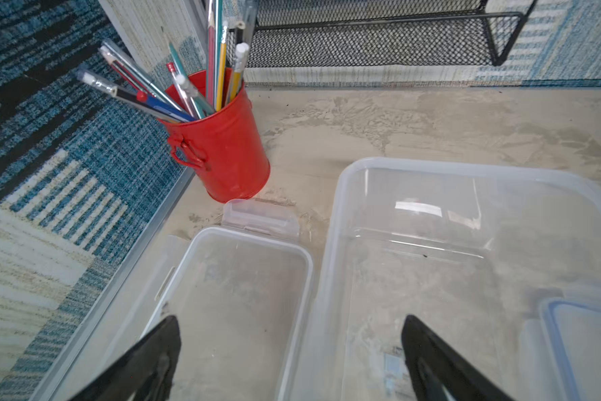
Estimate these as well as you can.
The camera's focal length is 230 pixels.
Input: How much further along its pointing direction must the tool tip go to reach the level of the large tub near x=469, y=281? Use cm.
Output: Close to 8 cm.
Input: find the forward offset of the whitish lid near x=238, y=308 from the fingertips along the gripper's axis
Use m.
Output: Roughly 0.08 m ahead of the tips.
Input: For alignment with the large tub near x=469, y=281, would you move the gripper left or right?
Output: Easy: right.
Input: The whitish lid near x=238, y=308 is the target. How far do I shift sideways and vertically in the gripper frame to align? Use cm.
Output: The gripper should go 5 cm left and 10 cm down.
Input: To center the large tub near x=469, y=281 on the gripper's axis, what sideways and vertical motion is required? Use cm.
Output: To center the large tub near x=469, y=281 on the tool axis, the gripper moves 15 cm right and 6 cm down.
